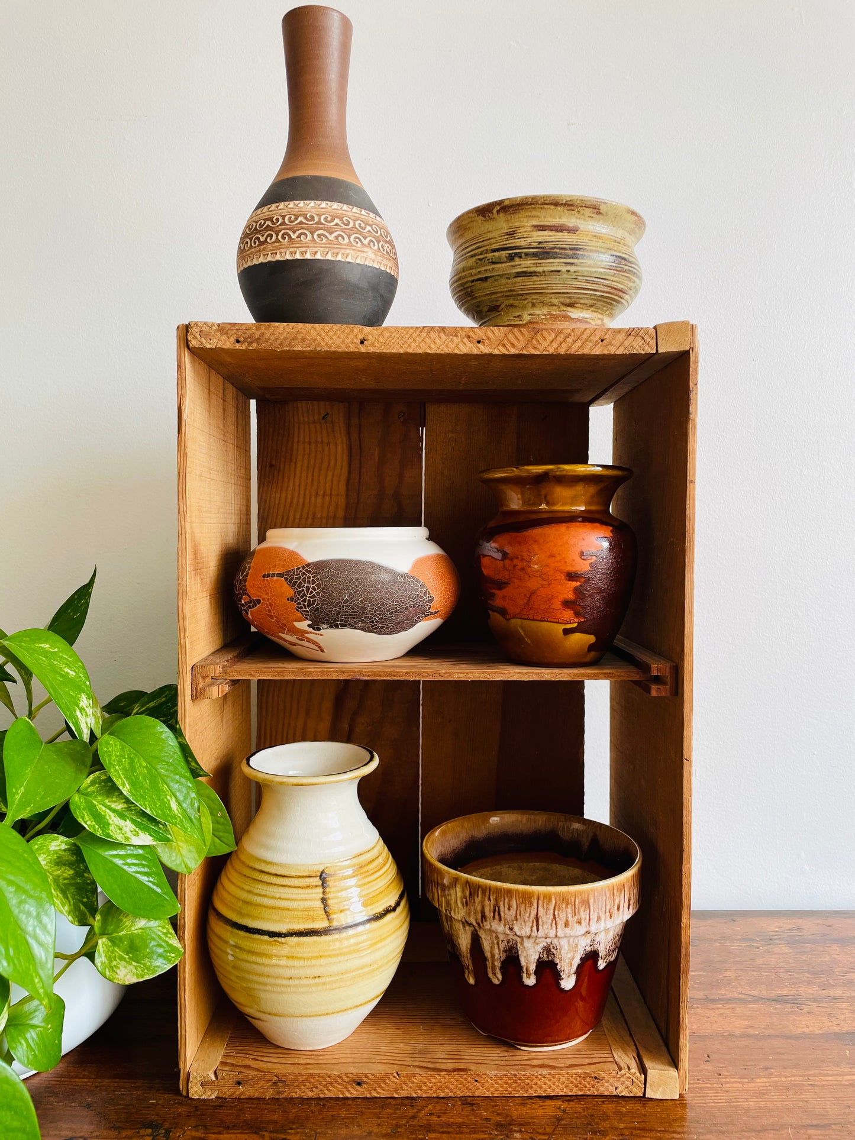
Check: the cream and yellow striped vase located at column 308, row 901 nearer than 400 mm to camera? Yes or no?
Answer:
No
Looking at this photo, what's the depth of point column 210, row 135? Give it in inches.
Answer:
30.9 in from the camera.
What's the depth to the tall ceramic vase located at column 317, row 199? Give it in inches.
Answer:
Looks like 23.6 in.
